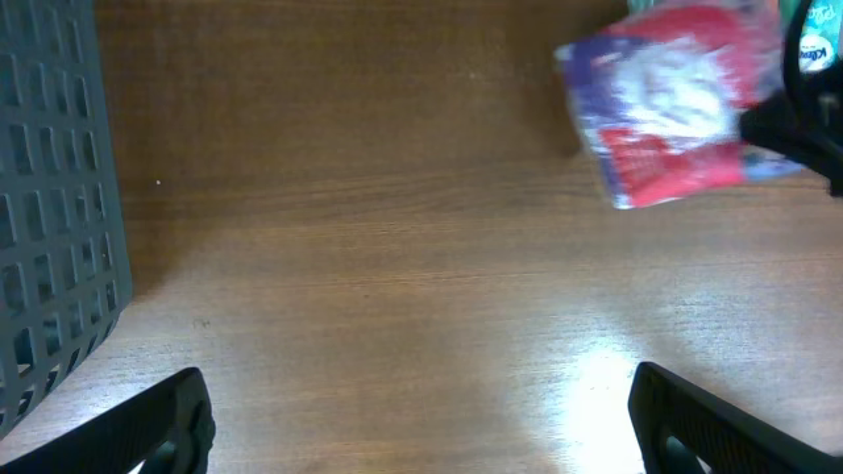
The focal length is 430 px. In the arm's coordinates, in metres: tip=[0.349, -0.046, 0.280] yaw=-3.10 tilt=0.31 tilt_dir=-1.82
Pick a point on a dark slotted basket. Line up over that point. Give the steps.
Dark slotted basket: pixel (66, 278)
Where the gripper would land: (391, 224)
Gap right in the image ~ -0.212 m
Gap up in the image ~ -0.023 m
Image right, in the arm's axes = (cos(yaw), sin(yaw)) = (cos(-3.10), sin(-3.10)) = (-0.999, -0.042)
Image up, in the arm's axes = (-sin(yaw), cos(yaw)) = (0.042, -0.999)
Move = gap right * image right + gap up * image up = -0.212 * (-0.999, -0.042) + (-0.023) * (0.042, -0.999) = (0.211, 0.032) m
Goal = tip + move = (0.349, -0.046) + (0.211, 0.032) = (0.560, -0.014) m
Length of the move = sqrt(0.211**2 + 0.032**2) = 0.213 m
Already lined up (within 0.02 m)? 0.213 >= 0.02, so no
